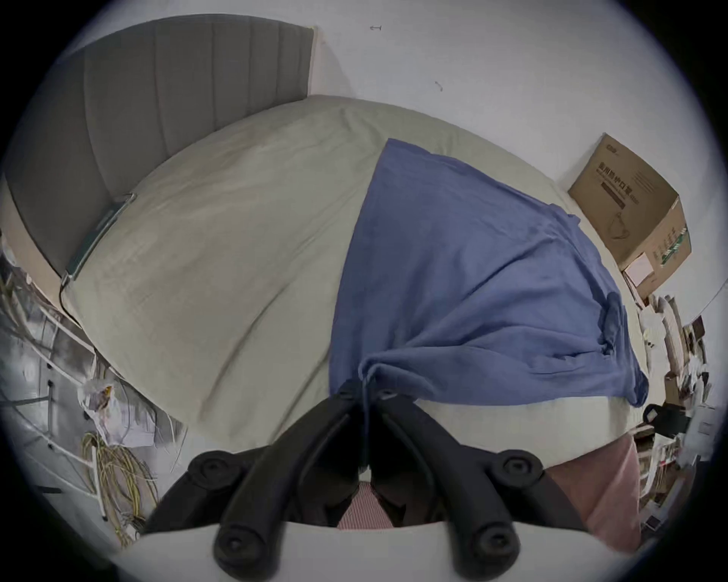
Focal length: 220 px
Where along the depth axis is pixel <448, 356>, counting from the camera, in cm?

Approximately 14.2 centimetres.

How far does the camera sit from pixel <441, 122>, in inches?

Approximately 27.7 inches.

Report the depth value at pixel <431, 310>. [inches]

Approximately 6.6 inches.

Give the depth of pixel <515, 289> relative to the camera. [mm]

Approximately 193 millimetres.

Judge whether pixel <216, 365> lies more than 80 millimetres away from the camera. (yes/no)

Yes.

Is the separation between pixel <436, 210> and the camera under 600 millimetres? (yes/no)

Yes.

